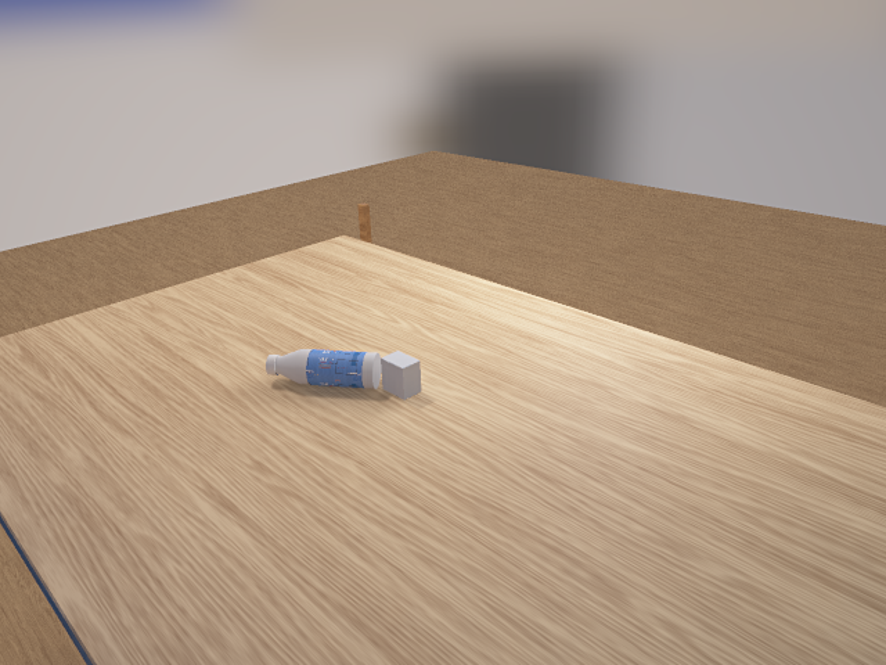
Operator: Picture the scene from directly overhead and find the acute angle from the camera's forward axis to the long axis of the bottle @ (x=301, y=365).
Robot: 80 deg
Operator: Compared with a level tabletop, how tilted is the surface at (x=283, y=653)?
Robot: 0 deg
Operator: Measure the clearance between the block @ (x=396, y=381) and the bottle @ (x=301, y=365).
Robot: 0.009 m
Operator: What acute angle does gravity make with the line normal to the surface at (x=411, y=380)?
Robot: 90 deg
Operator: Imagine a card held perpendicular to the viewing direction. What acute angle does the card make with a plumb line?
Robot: 25 deg
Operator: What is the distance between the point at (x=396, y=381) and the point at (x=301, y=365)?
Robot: 0.140 m
